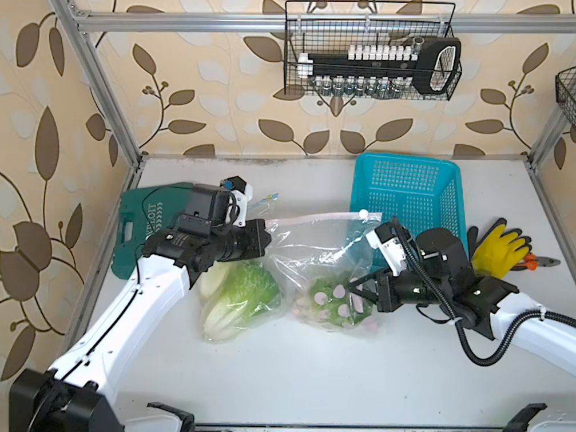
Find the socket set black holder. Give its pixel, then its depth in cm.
(431, 64), 84.9 cm
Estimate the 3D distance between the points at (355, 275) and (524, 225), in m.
0.552
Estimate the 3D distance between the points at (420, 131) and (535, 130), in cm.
32.0
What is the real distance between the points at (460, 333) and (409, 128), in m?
0.716
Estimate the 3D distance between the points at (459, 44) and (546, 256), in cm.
55.6
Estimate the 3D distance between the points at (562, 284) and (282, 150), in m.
0.799
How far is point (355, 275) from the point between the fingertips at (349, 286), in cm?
2.7
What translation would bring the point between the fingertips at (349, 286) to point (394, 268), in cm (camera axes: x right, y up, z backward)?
6.9, 4.6, 7.3
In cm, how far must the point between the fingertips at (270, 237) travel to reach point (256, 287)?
11.6
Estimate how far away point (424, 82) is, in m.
0.877
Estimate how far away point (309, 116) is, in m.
1.155
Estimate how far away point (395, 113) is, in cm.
114.3
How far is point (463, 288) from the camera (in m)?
0.646
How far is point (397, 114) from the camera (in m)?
1.151
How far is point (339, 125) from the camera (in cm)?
118.1
